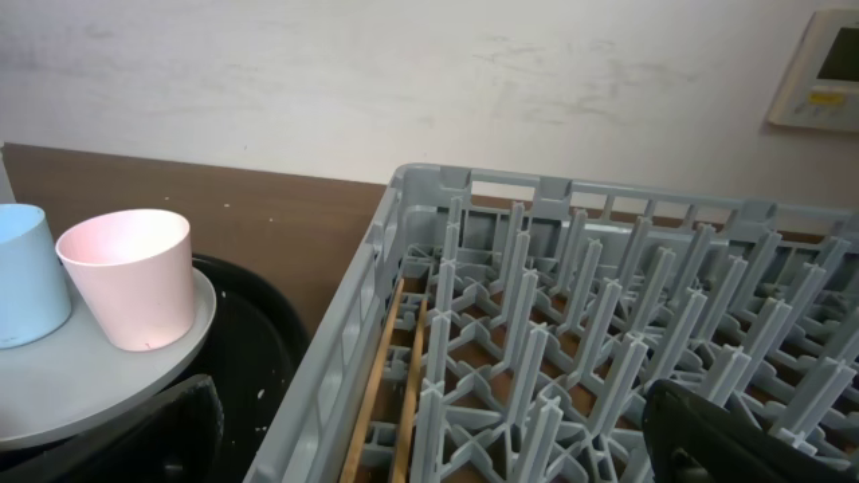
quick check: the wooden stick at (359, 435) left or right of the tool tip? left
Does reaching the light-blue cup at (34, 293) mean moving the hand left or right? left
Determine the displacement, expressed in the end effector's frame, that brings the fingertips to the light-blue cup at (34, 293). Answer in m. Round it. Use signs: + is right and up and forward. -0.28, -0.09, 0.19
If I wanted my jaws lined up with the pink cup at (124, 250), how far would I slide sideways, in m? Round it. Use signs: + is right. -0.23
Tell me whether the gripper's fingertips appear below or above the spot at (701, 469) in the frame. above
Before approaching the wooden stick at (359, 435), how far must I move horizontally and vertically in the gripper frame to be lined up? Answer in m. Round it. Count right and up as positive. -0.04, -0.14
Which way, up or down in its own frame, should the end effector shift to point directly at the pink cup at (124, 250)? down
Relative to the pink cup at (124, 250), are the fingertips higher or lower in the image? lower
